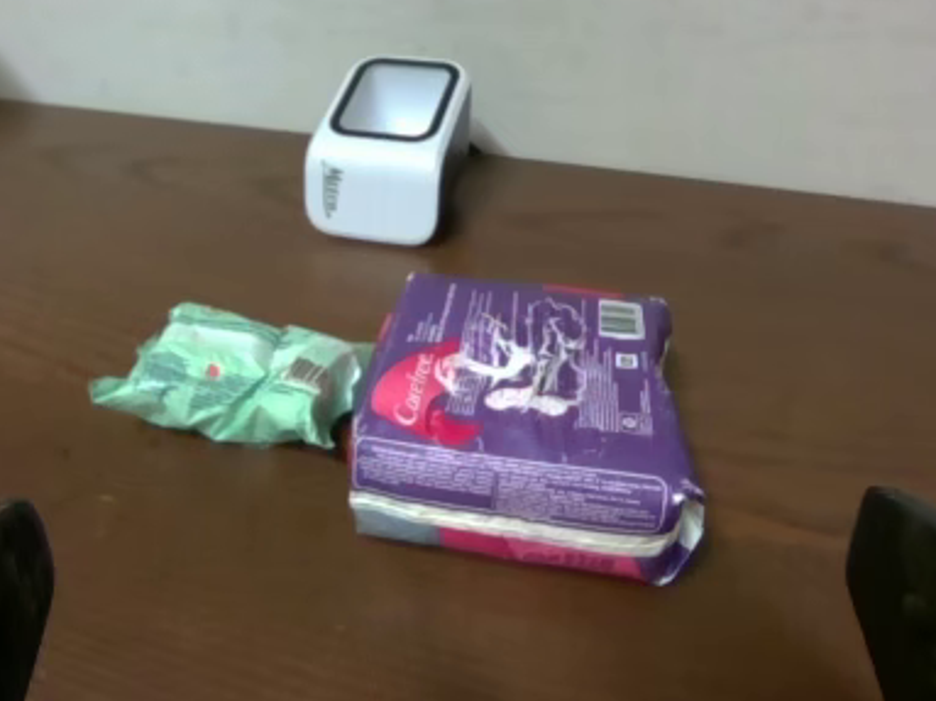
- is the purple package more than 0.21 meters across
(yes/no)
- no
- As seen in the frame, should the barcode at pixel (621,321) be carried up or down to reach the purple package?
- down
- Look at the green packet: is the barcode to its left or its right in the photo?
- right
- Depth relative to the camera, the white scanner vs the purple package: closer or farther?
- farther
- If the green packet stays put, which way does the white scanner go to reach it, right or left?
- left
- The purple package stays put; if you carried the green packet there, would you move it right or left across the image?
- right
